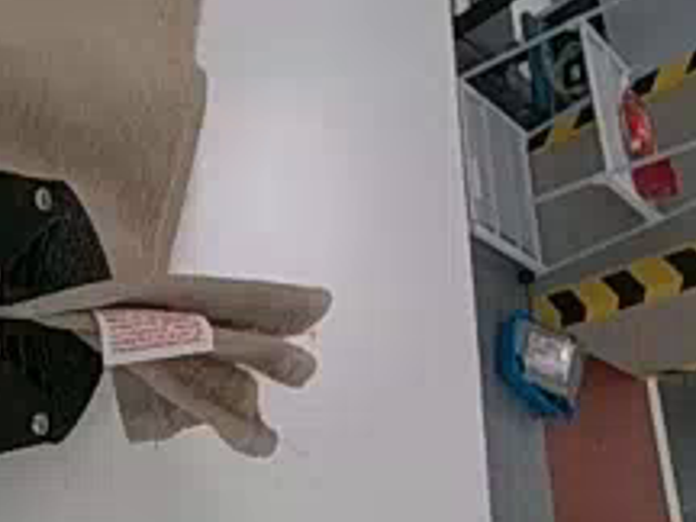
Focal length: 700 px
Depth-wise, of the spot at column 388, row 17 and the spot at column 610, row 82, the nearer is the spot at column 388, row 17.
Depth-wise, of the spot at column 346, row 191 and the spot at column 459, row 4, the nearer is the spot at column 346, row 191.
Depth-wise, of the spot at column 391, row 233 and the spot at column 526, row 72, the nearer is the spot at column 391, row 233.
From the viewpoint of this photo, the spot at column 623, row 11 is 239 cm away.
